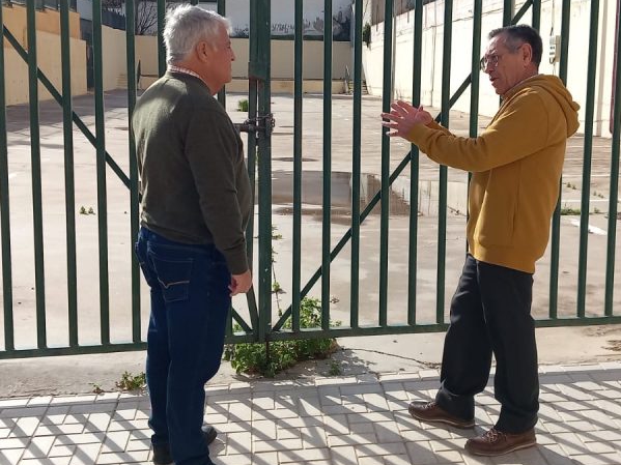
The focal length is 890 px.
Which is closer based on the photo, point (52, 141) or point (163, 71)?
point (163, 71)

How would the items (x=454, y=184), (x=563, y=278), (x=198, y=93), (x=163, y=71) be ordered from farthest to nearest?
1. (x=454, y=184)
2. (x=563, y=278)
3. (x=163, y=71)
4. (x=198, y=93)

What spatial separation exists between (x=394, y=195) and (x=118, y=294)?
17.9ft

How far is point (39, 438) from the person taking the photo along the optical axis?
3756 millimetres

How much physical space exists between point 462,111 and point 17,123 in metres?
13.3

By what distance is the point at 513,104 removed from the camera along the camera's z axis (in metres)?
3.26

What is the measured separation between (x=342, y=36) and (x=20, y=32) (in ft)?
69.9

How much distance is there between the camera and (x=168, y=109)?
297 centimetres

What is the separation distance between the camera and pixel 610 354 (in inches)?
188

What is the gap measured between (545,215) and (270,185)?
142cm

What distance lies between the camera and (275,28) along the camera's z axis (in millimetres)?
43779

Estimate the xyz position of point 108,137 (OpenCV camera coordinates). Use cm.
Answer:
(-413, -196, 1850)

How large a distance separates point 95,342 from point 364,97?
35493mm

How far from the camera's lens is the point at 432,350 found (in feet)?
15.9

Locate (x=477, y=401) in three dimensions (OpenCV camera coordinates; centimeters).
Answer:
(77, 78, 410)

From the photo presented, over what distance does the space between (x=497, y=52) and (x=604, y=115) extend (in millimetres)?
15147

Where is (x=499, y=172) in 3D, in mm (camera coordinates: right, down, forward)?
(719, -229, 3359)

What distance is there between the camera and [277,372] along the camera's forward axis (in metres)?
4.48

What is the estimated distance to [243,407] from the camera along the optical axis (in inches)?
159

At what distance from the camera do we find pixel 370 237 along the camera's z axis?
7.90m

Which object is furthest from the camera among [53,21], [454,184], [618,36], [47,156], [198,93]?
[53,21]

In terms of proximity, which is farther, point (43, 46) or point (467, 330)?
point (43, 46)

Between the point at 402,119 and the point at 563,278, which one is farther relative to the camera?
the point at 563,278
